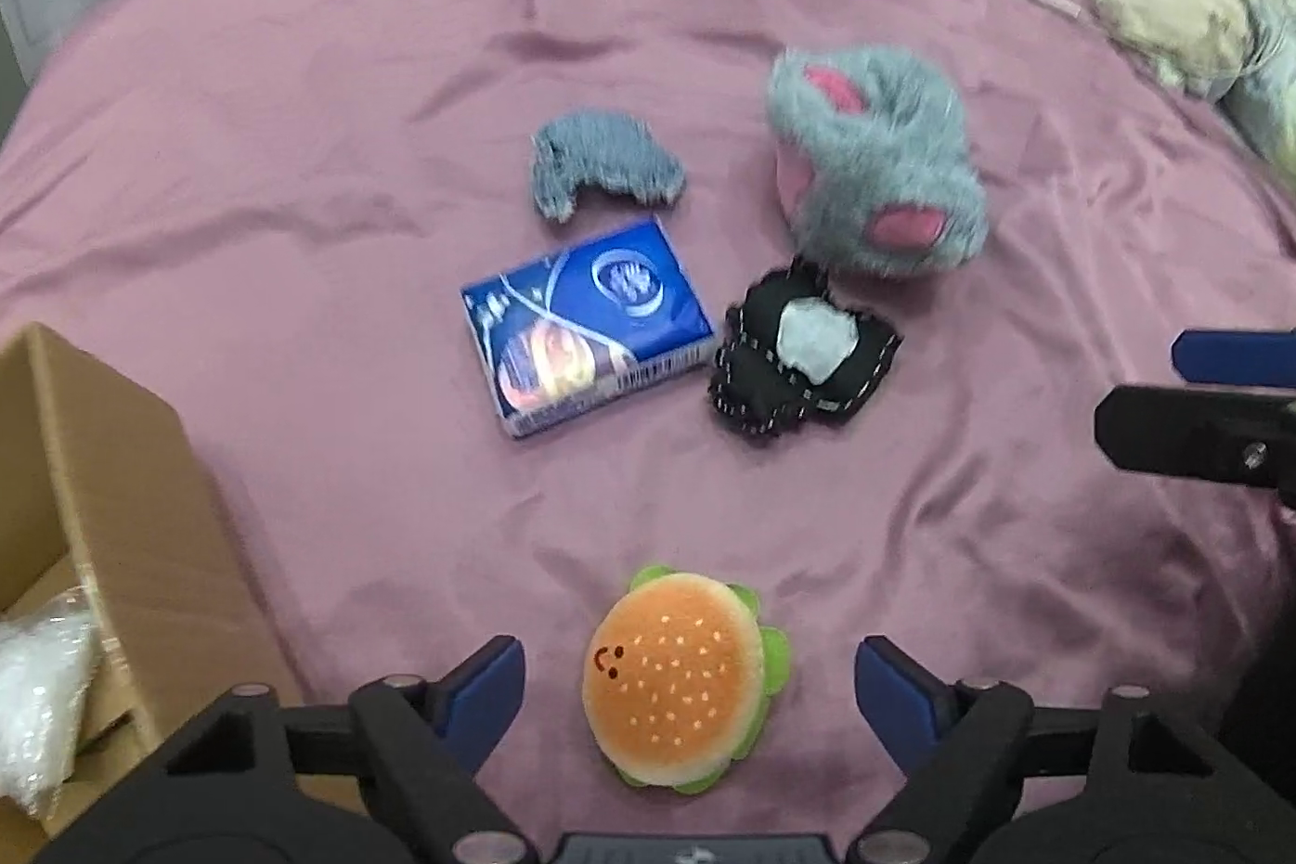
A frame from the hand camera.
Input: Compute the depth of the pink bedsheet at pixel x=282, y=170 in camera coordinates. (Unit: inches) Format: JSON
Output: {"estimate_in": 9.4}
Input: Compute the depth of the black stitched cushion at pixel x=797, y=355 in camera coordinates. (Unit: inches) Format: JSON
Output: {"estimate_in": 8.5}
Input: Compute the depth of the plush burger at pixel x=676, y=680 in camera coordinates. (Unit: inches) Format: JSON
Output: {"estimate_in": 6.8}
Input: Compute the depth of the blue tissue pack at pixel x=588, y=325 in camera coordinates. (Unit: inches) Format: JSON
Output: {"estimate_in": 8.1}
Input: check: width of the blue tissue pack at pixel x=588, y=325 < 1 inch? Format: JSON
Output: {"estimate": false}
